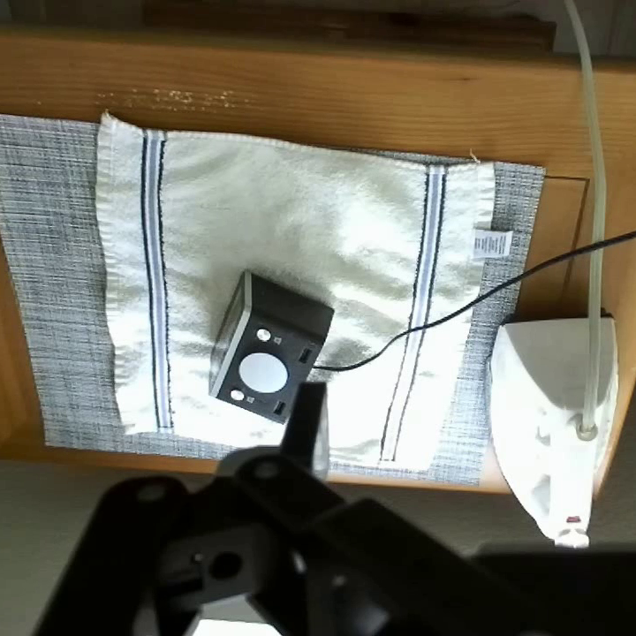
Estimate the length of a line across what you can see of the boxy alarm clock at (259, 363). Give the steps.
Actual size ≈ 10.8 cm
Edges: (241, 408), (290, 290)
Apparent size = sqrt((290 - 241)^2 + (408 - 290)^2) = 128 px
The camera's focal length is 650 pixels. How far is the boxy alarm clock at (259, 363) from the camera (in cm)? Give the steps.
Depth = focal length * actual size / apparent size = 650 * 10.8 / 128 = 54.8 cm
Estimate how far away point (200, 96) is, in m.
0.488
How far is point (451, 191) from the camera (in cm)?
51.9
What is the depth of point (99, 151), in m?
0.511
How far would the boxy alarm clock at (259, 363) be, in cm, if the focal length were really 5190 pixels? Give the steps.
Depth = focal length * actual size / apparent size = 5190 * 10.8 / 128 = 437.9 cm
